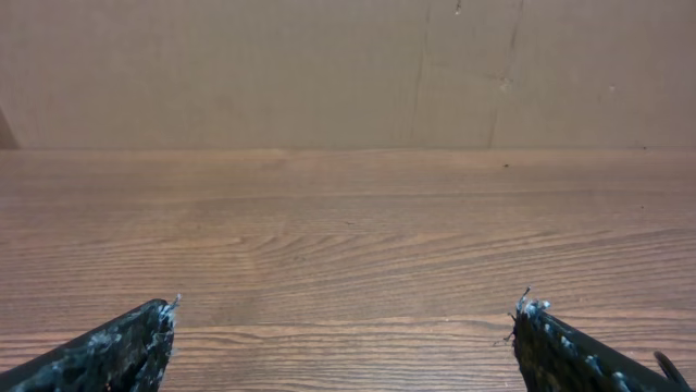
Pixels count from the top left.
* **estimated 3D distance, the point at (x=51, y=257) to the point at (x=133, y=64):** 0.319 m
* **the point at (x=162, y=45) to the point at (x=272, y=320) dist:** 0.457 m
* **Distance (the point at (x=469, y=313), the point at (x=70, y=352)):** 0.307 m
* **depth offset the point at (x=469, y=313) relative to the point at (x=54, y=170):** -0.213 m
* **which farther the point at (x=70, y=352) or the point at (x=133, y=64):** the point at (x=133, y=64)
